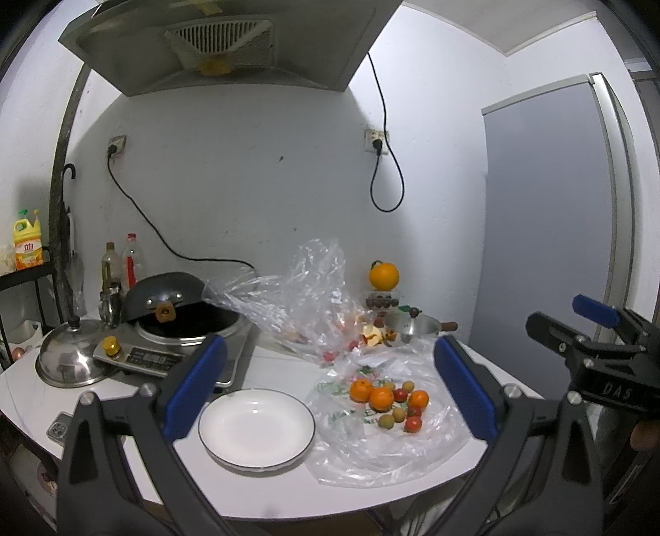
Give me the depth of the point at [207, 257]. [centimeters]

78.3 centimeters

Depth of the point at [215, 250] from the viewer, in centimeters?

78.5 centimeters

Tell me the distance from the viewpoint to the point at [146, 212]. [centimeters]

70.8 centimeters

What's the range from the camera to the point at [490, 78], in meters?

0.882 meters

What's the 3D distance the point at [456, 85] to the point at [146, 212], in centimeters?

142.2 centimeters

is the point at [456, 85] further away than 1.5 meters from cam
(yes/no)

No

